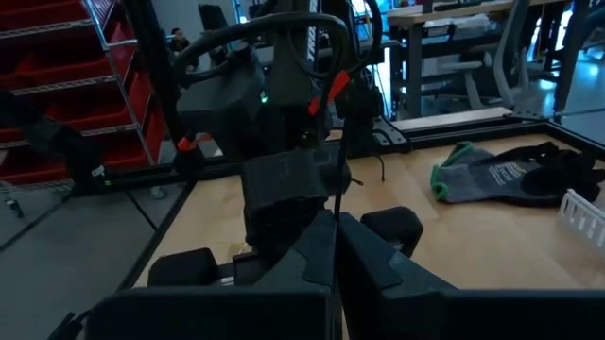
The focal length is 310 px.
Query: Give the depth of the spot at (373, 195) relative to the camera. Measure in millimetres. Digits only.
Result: 504
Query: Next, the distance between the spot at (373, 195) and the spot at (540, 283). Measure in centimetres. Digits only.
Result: 24.3
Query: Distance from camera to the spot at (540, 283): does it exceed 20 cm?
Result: Yes.
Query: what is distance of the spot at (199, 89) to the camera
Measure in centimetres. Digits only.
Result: 22.3
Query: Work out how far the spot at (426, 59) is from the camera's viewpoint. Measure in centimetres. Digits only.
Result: 272.0
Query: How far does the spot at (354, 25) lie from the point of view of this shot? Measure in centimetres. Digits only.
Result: 48.6
